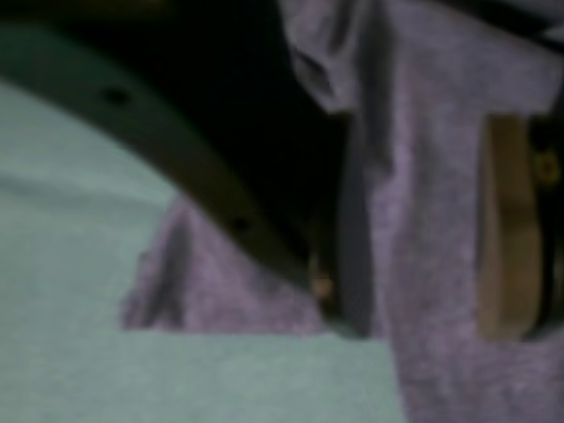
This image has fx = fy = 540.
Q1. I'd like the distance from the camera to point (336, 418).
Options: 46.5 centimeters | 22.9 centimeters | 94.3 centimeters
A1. 22.9 centimeters

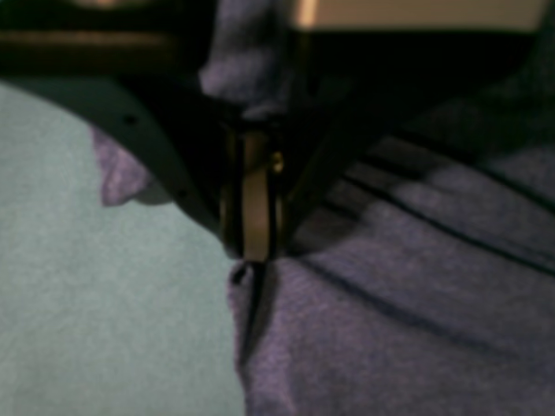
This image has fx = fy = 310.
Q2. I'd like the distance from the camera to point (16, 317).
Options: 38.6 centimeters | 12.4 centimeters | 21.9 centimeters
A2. 12.4 centimeters

